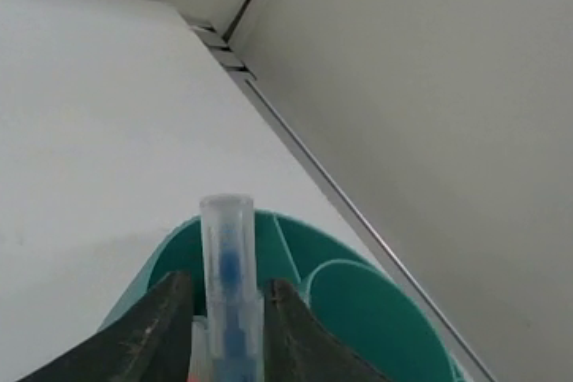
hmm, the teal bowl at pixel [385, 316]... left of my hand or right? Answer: Right.
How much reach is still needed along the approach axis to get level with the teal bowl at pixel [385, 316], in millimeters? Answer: 33 millimeters.
